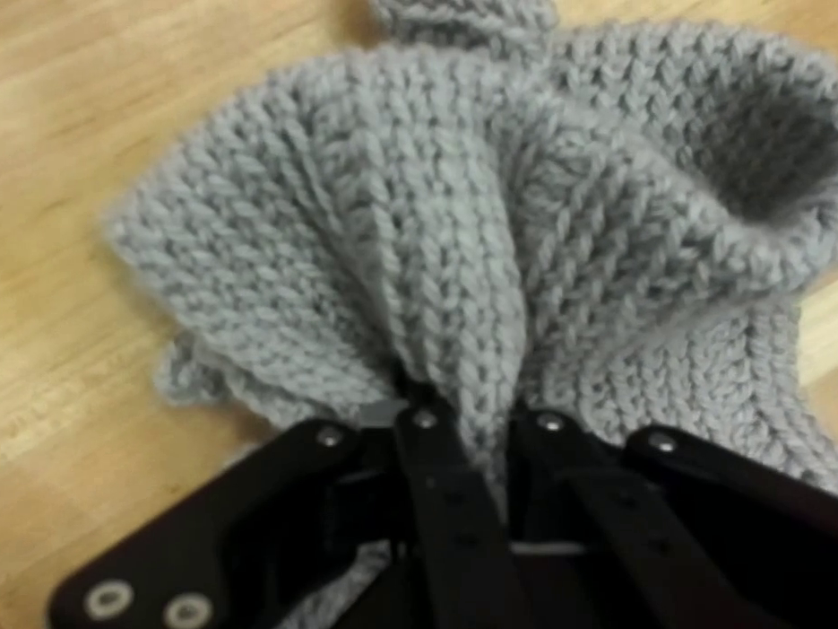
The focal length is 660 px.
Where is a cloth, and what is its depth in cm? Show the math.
Location: (422, 196)
Edges: (111, 214), (815, 278)
Size in pixels = sqrt((815 - 111)^2 + (278 - 214)^2) = 707 px
Actual size ≈ 14.7 cm
Distance from the camera = focal length * actual size / size in pixels = 660 * 14.7 / 707 = 13.7 cm
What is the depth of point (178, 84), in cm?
14.6
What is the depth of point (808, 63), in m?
0.143
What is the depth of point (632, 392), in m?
0.156
